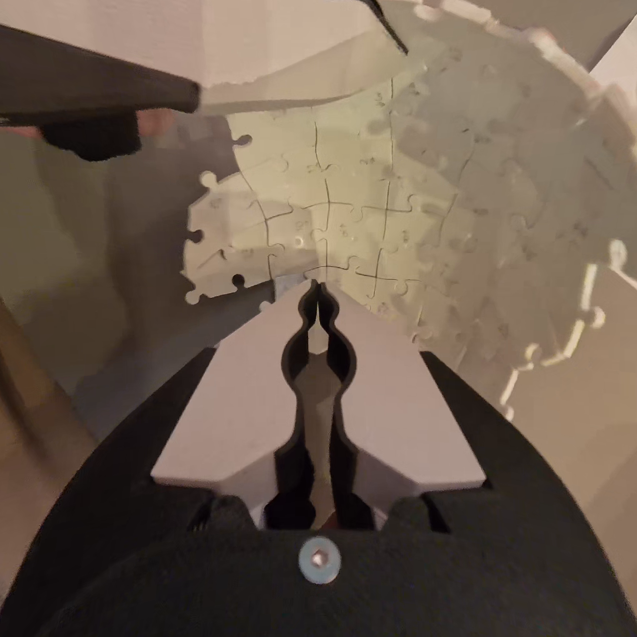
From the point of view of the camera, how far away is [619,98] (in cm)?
6.6

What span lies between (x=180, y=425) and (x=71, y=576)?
28 mm

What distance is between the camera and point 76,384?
0.16m

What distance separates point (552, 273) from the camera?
0.10 metres

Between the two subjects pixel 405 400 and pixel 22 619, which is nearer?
pixel 22 619

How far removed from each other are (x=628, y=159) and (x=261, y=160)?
4.05 inches

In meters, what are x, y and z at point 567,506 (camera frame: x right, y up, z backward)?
(0.043, -0.032, -0.060)

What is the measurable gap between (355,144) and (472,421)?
100 mm

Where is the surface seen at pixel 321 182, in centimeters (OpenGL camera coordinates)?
(0.1, 5.2, -13.5)

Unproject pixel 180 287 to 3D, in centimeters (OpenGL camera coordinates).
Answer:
(-6.3, 1.5, -16.2)

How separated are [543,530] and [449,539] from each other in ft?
0.06

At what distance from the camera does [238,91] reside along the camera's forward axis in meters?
0.07

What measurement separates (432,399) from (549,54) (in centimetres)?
7.4

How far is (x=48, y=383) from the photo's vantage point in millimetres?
162

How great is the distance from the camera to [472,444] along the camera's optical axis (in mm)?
71

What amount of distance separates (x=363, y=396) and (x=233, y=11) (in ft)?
0.27

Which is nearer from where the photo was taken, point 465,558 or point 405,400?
point 465,558

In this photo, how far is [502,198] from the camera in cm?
11.3

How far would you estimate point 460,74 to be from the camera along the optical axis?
9.1 centimetres

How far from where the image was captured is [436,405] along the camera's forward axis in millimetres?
80
